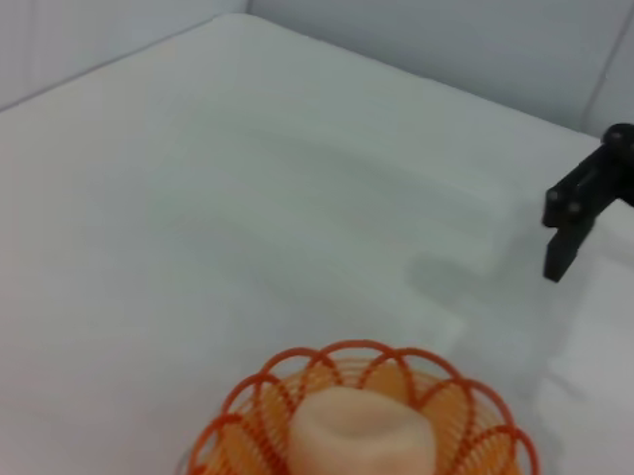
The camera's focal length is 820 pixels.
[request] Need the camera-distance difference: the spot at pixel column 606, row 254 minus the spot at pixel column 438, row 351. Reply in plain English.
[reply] Just about 0.158 metres.
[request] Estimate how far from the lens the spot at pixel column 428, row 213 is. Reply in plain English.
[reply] The spot at pixel column 428, row 213 sits about 0.620 metres away.
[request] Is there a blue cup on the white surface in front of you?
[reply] No, there's no blue cup.
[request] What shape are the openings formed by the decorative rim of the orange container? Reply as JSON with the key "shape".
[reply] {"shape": "looped arches"}
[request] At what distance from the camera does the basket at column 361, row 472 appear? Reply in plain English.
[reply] The camera is 0.316 metres from the basket at column 361, row 472.
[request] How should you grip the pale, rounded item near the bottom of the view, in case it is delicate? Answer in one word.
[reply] Gently
